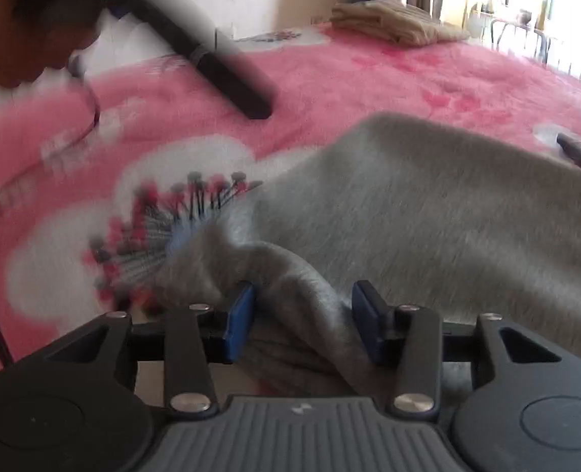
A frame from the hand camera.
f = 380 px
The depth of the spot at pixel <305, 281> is 133 mm.
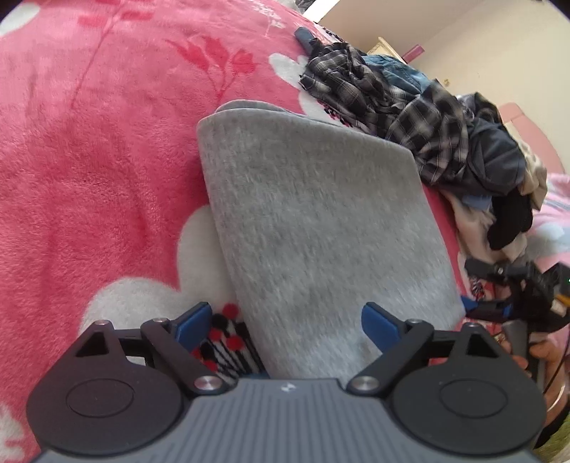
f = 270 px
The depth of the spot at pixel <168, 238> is 149 mm.
